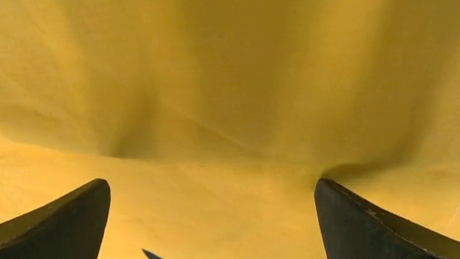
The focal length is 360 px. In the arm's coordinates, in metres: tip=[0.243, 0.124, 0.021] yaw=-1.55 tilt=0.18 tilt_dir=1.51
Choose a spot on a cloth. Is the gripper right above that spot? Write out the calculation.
Cloth: pixel (211, 62)
Spot straight below the gripper: (215, 167)
Offset right in the picture ≈ -0.001 m
Offset up in the picture ≈ 0.057 m
Picture right, in the arm's axes = (cos(yaw), sin(yaw)) = (cos(-1.55), sin(-1.55)) = (0.021, -1.000)
Picture up, in the arm's axes = (-sin(yaw), cos(yaw)) = (1.000, 0.021)
Move = offset right × picture right + offset up × picture up = -0.001 × (0.021, -1.000) + 0.057 × (1.000, 0.021) = (0.057, 0.002) m
Goal = tip + move = (0.243, 0.124) + (0.057, 0.002) = (0.300, 0.126) m
Length of the move = √(0.057² + 0.002²) = 0.057 m
Lined up (within 0.02 m)? 0.057 ≥ 0.02, so no
